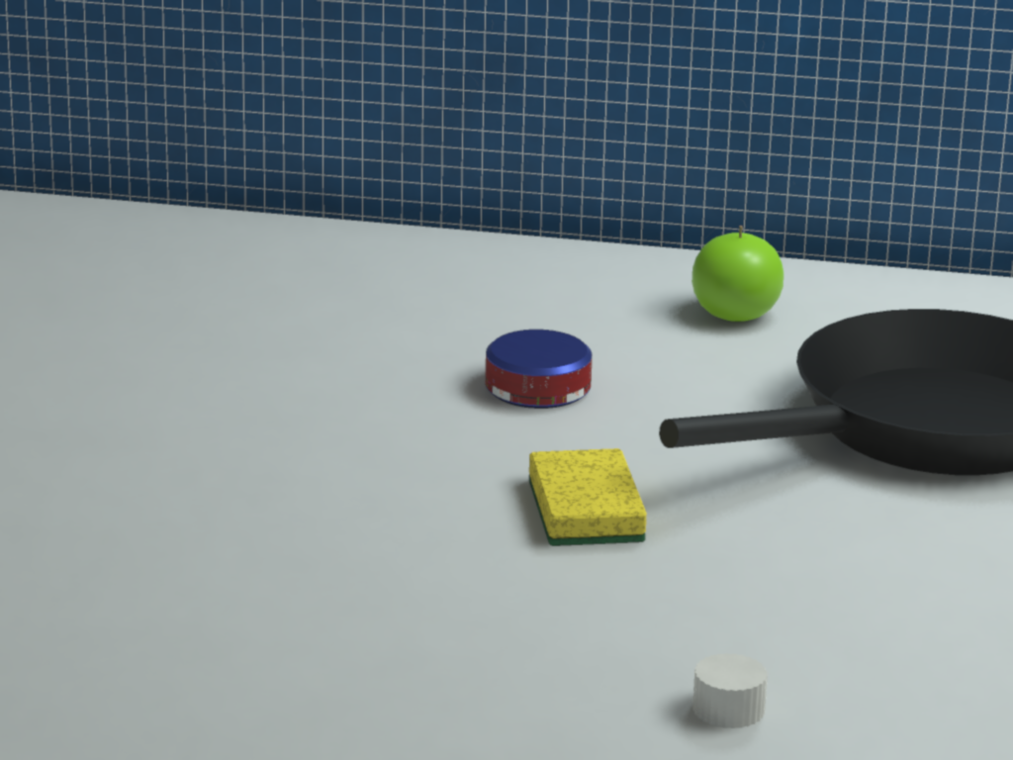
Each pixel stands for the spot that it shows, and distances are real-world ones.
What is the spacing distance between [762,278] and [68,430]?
1.946 feet

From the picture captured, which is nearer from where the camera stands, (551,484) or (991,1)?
(551,484)

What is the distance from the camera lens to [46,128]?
8.811 feet

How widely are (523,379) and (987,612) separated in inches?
17.64

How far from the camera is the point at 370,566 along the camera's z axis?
202.6cm

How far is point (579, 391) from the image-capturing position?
2.276 metres

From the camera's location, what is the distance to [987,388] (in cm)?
231.5

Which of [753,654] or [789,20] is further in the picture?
[789,20]

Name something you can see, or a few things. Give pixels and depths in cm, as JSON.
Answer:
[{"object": "can", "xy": [538, 368], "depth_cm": 225.6}]

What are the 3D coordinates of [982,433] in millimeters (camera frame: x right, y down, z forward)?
(355, 40, 2142)

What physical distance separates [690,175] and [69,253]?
1.836ft

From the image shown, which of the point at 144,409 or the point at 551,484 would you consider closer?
the point at 551,484

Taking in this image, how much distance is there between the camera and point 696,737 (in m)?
1.829

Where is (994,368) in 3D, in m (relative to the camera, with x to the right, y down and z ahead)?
(0.397, -0.009, 2.337)

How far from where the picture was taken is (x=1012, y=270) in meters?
2.577

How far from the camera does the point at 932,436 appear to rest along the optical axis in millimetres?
2146

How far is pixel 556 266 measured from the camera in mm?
2539

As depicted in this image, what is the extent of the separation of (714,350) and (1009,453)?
0.310 m
